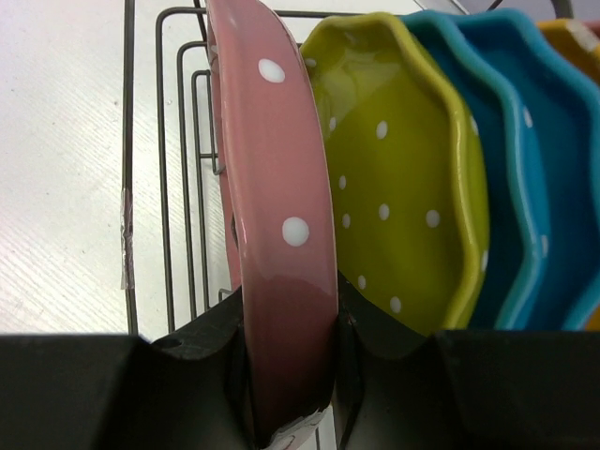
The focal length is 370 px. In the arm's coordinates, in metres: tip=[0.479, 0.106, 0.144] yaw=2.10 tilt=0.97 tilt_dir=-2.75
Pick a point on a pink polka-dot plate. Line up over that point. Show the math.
Pink polka-dot plate: at (277, 187)
Going straight down, the gripper lands at: (263, 268)
Offset right in the picture ~ -0.017 m (measured parallel to the ground, though from here the point appears right of the landing spot)
Offset up in the picture ~ 0.023 m
Picture right, in the arm's axes = (cos(yaw), sin(yaw)) = (cos(2.10), sin(2.10)) = (-0.505, 0.863)
Picture up, in the arm's axes = (-sin(yaw), cos(yaw)) = (-0.863, -0.505)
Move = offset right * picture right + offset up * picture up = -0.017 * (-0.505, 0.863) + 0.023 * (-0.863, -0.505) = (-0.011, -0.026) m
New position = tip + move = (0.479, 0.106) + (-0.011, -0.026) = (0.468, 0.080) m
Distance to move = sqrt((-0.011)**2 + (-0.026)**2) = 0.028 m
Lined up already (within 0.02 m)? 0.028 >= 0.02, so no
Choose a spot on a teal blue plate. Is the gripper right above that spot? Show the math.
Teal blue plate: at (511, 170)
Going straight down, the gripper lands at: (263, 268)
Offset right in the picture ~ 0.058 m
Offset up in the picture ~ 0.033 m
Picture right, in the arm's axes = (cos(yaw), sin(yaw)) = (cos(2.10), sin(2.10)) = (-0.505, 0.863)
Picture up, in the arm's axes = (-sin(yaw), cos(yaw)) = (-0.863, -0.505)
Move = offset right * picture right + offset up * picture up = 0.058 * (-0.505, 0.863) + 0.033 * (-0.863, -0.505) = (-0.058, 0.033) m
New position = tip + move = (0.479, 0.106) + (-0.058, 0.033) = (0.421, 0.139) m
Distance to move = sqrt((-0.058)**2 + 0.033**2) = 0.067 m
Lined up (within 0.02 m)? 0.067 >= 0.02, so no
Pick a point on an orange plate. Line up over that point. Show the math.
Orange plate: at (574, 37)
Going straight down, the gripper lands at: (263, 268)
Offset right in the picture ~ 0.111 m
Offset up in the picture ~ 0.096 m
Picture right, in the arm's axes = (cos(yaw), sin(yaw)) = (cos(2.10), sin(2.10)) = (-0.505, 0.863)
Picture up, in the arm's axes = (-sin(yaw), cos(yaw)) = (-0.863, -0.505)
Move = offset right * picture right + offset up * picture up = 0.111 * (-0.505, 0.863) + 0.096 * (-0.863, -0.505) = (-0.139, 0.047) m
New position = tip + move = (0.479, 0.106) + (-0.139, 0.047) = (0.340, 0.153) m
Distance to move = sqrt((-0.139)**2 + 0.047**2) = 0.147 m
Lined up already (within 0.02 m)? 0.147 >= 0.02, so no
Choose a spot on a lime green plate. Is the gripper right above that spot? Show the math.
Lime green plate: at (403, 187)
Going straight down, the gripper lands at: (263, 268)
Offset right in the picture ~ 0.037 m
Offset up in the picture ~ 0.033 m
Picture right, in the arm's axes = (cos(yaw), sin(yaw)) = (cos(2.10), sin(2.10)) = (-0.505, 0.863)
Picture up, in the arm's axes = (-sin(yaw), cos(yaw)) = (-0.863, -0.505)
Move = offset right * picture right + offset up * picture up = 0.037 * (-0.505, 0.863) + 0.033 * (-0.863, -0.505) = (-0.047, 0.015) m
New position = tip + move = (0.479, 0.106) + (-0.047, 0.015) = (0.432, 0.121) m
Distance to move = sqrt((-0.047)**2 + 0.015**2) = 0.049 m
Lined up (within 0.02 m)? 0.049 >= 0.02, so no
